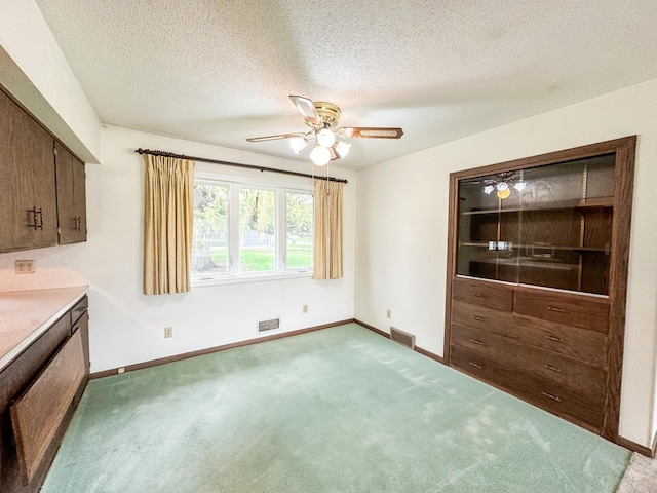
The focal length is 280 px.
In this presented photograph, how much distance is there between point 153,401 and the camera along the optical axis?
7.99 feet

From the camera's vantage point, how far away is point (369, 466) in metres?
1.78

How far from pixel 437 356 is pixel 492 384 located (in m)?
0.64

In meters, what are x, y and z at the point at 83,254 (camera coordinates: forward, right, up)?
(2.75, -2.42, -0.08)

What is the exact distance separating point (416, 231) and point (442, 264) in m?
0.56

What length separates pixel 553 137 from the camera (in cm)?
235

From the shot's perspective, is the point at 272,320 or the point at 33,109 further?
the point at 272,320

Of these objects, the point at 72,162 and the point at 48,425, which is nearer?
the point at 48,425

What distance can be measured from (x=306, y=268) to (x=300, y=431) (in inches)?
95.2

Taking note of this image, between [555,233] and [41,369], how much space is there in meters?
3.89

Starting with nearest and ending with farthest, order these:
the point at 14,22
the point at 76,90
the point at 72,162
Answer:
the point at 14,22, the point at 76,90, the point at 72,162

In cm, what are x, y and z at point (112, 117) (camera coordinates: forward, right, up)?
(262, -203, 121)

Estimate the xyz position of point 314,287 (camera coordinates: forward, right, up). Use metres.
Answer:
(4.25, -0.21, -0.62)

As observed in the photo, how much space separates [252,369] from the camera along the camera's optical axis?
303 cm

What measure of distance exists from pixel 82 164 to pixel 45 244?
1.26 m

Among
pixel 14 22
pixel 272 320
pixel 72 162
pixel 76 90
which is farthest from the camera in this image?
pixel 272 320

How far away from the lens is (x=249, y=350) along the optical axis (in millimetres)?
3516

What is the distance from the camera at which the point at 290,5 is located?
1.29 meters

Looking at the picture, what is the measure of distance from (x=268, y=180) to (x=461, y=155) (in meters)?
2.38

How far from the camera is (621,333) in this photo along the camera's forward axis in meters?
1.99

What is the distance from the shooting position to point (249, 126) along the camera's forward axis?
2.79m

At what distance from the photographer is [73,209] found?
2.36 m
